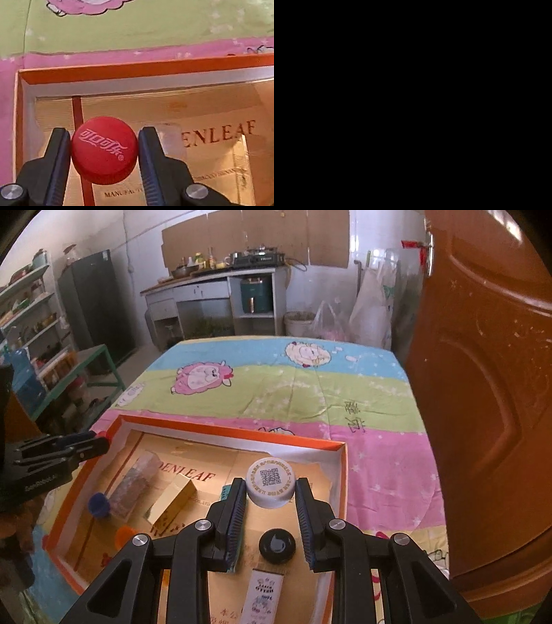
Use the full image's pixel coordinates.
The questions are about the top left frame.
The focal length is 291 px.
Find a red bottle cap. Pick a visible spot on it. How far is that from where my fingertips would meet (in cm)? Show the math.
Where the fingertips would meet: pixel (105, 136), depth ≈ 13.1 cm
Red bottle cap: pixel (104, 152), depth ≈ 11.5 cm
Ahead = object depth - fingertip depth = 11.5 - 13.1 = -1.6 cm
Right of the fingertips ≈ -0.1 cm
Down from the fingertips ≈ 0.3 cm
Total distance = √(ahead² + right² + down²) = √((-1.6)² + (-0.1)² + 0.3²) = 1.6 cm
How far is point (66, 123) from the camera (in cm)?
19.0
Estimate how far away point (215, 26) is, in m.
0.273
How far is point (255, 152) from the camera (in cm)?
18.2
